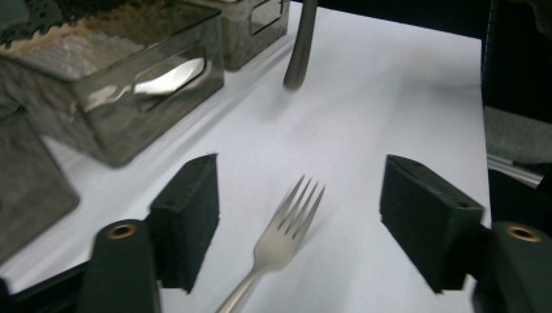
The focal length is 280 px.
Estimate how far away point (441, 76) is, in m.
0.357
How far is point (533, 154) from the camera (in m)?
1.229
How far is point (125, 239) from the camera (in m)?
0.061
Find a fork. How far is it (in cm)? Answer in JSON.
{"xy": [287, 226], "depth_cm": 18.9}
